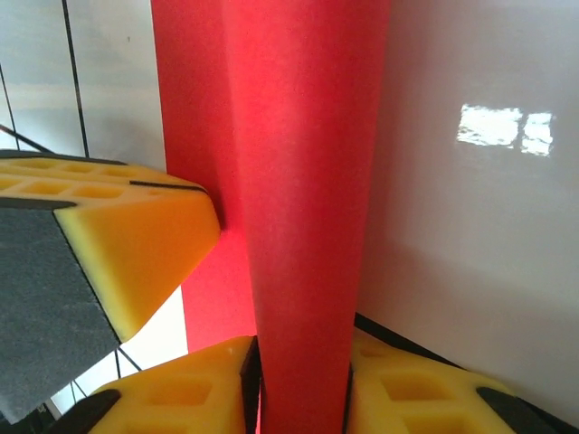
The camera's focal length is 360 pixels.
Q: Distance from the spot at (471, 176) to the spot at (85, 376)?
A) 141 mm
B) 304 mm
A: B
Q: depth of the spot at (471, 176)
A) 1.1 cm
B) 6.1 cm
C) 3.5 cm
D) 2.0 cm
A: B
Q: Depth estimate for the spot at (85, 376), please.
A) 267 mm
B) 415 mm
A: A
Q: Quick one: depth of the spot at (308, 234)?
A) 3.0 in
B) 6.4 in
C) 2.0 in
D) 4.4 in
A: C
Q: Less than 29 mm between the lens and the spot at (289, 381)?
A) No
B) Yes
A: A
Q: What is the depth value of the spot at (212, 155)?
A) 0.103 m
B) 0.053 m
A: A
